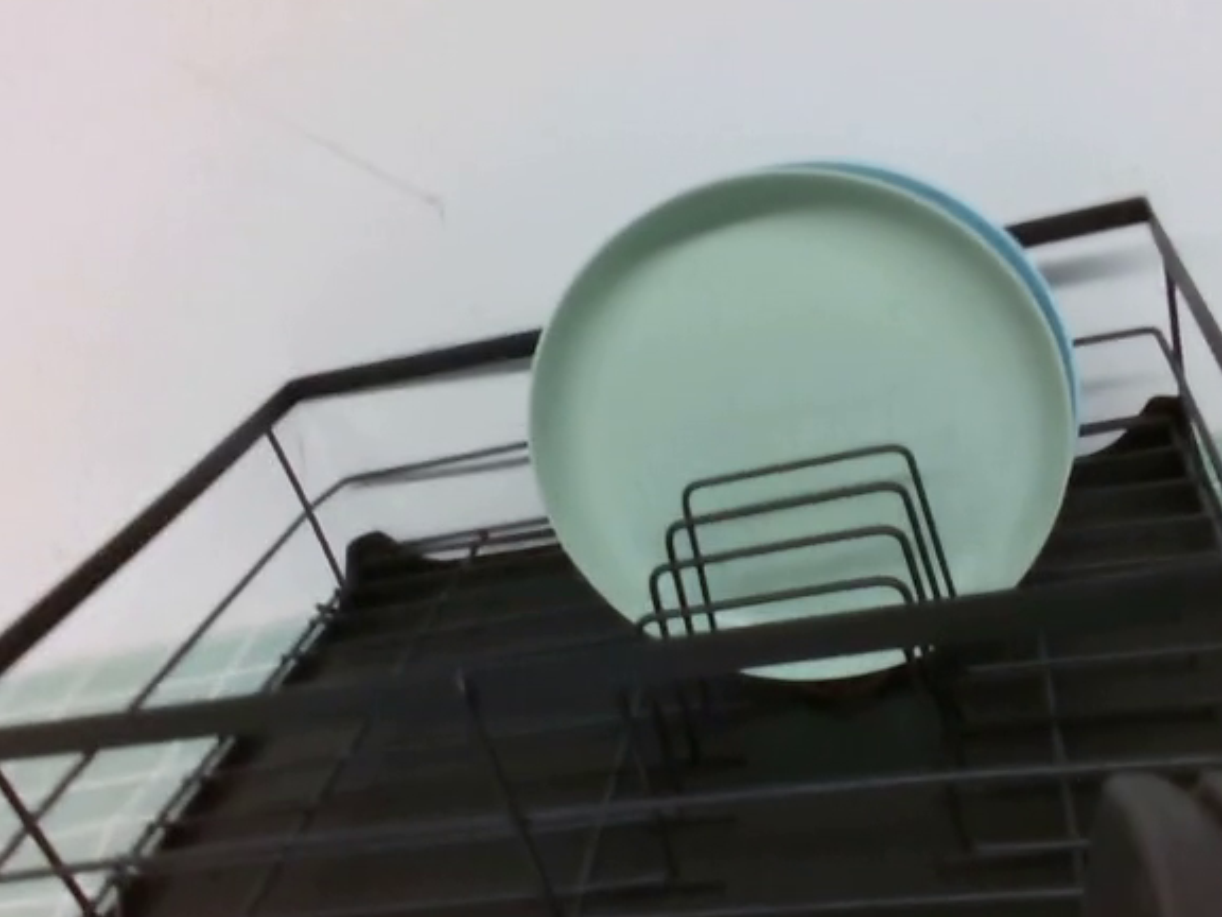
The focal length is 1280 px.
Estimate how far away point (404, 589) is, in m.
0.638
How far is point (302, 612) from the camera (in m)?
0.667
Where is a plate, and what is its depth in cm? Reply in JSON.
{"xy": [807, 315], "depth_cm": 46.9}
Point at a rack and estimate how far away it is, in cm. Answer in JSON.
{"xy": [919, 828], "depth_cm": 39.9}
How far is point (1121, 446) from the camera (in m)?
0.558
